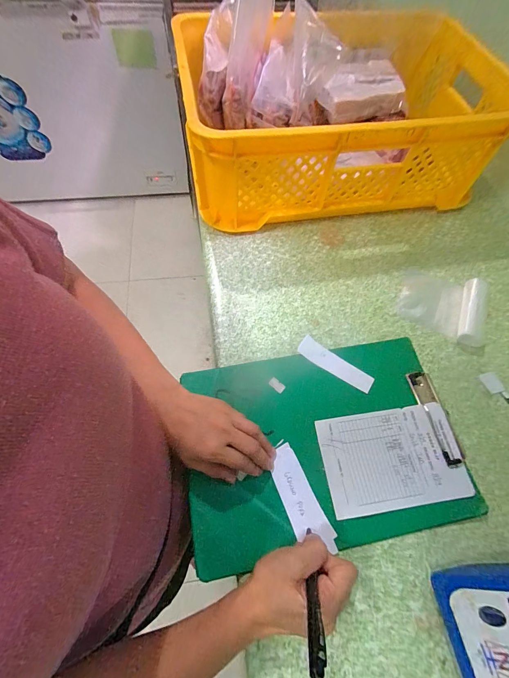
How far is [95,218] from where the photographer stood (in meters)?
1.54

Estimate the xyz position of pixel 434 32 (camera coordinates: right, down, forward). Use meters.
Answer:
(0.355, -0.604, 0.594)

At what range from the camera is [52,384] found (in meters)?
0.17

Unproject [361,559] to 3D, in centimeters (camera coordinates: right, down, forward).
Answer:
(11.4, 23.4, 32.1)

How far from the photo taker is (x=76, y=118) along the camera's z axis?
1269 mm

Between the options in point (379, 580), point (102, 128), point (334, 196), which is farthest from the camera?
point (102, 128)

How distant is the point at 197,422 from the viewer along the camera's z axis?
311 mm

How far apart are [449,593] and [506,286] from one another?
1.487ft

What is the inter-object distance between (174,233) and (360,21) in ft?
3.84

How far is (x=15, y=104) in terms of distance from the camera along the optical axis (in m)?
1.20

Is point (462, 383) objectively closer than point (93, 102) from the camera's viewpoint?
Yes

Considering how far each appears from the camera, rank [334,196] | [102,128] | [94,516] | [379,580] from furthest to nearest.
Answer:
[102,128] → [334,196] → [379,580] → [94,516]

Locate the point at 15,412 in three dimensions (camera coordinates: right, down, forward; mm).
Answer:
(-121, 37, 152)

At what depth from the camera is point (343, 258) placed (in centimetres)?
50.3

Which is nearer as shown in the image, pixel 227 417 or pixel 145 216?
pixel 227 417

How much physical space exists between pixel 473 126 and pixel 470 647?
61.1cm

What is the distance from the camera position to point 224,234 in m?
0.51

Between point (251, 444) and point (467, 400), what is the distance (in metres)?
0.30

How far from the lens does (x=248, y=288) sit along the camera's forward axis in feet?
1.53

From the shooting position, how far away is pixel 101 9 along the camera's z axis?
1.04m

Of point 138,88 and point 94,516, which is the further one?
point 138,88

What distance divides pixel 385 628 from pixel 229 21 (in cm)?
82.9

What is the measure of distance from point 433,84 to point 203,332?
41.64 inches
